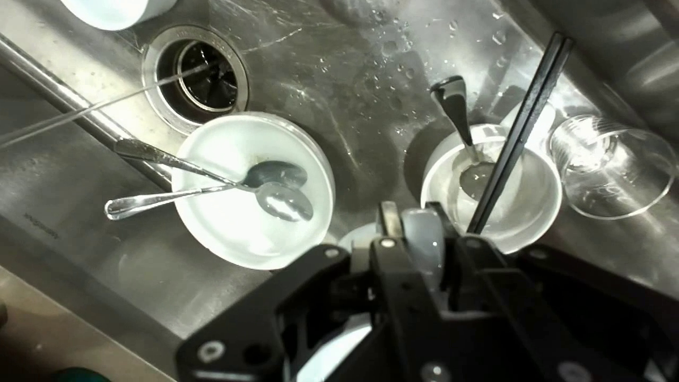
Give the depth of the drain near <209, 79> relative to the camera. Use mm. Digits only.
Answer: 429
Looking at this photo, is the spot at <228, 102> farther from the camera than the spot at <634, 295>?
Answer: Yes
The spot at <318, 220> farther than the spot at <533, 119> by, in mm? Digits only.
Answer: 116
What depth does the camera see the spot at <537, 37> at, in mm? Digits only.
Answer: 329
Could you estimate how far the spot at <22, 106> is from the camera, in mm? Digits only.
Answer: 397
If I'm looking through this camera, how far away is the spot at <480, 98>, in mm? Digits only.
Answer: 362
